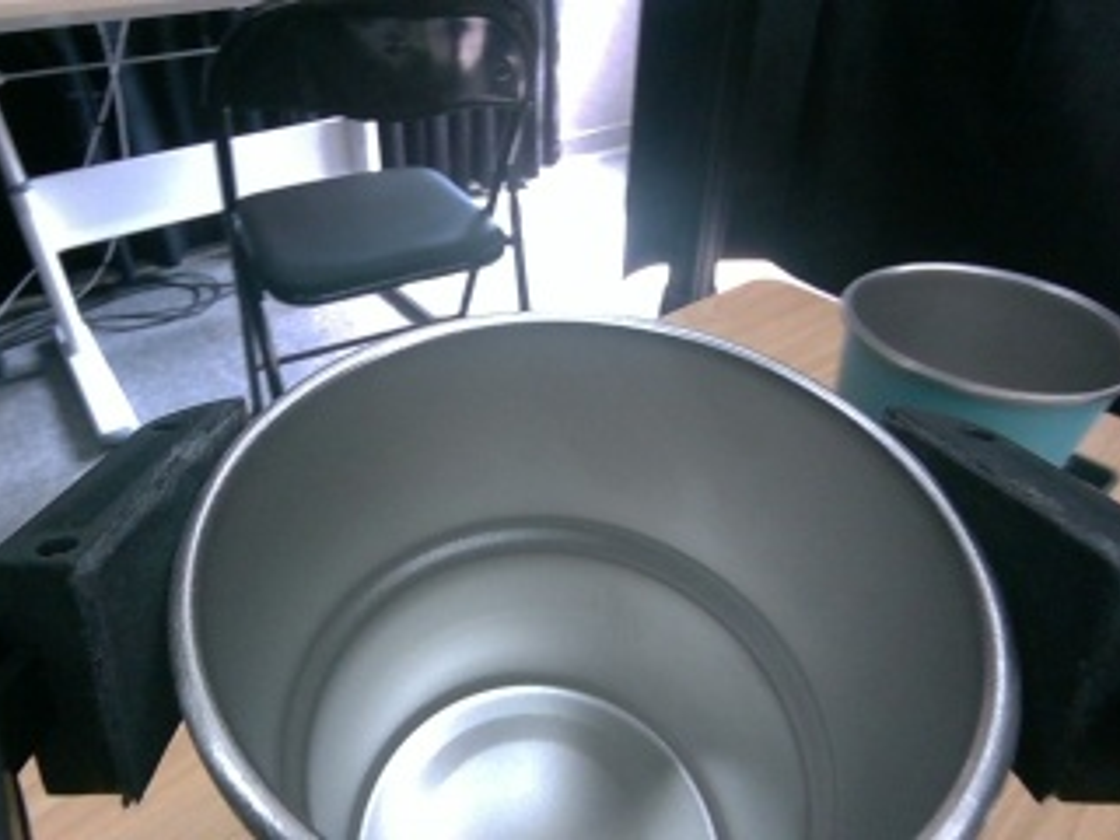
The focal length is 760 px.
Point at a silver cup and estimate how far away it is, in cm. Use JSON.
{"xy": [586, 579], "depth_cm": 10.9}
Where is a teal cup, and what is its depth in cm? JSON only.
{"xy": [992, 351], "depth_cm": 27.2}
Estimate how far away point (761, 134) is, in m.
1.45
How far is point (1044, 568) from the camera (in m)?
0.07
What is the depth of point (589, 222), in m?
2.20
